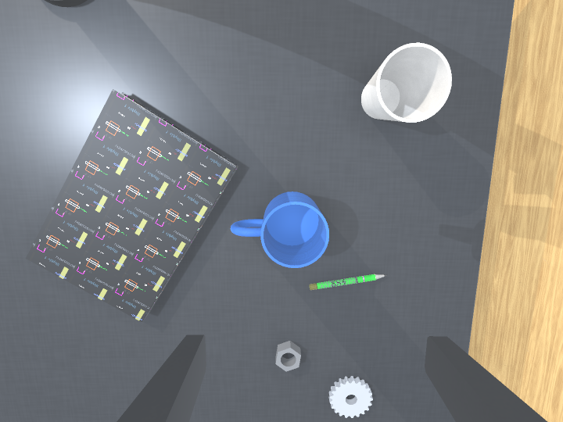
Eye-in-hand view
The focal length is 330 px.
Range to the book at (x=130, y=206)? Approximately 39.7 cm.
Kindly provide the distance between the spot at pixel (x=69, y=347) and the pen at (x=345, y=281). Approximately 39.3 cm.
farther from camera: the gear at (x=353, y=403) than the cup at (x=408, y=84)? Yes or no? Yes.
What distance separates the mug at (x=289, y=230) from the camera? Approximately 42.5 cm.
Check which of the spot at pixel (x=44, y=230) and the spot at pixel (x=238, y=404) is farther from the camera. The spot at pixel (x=238, y=404).
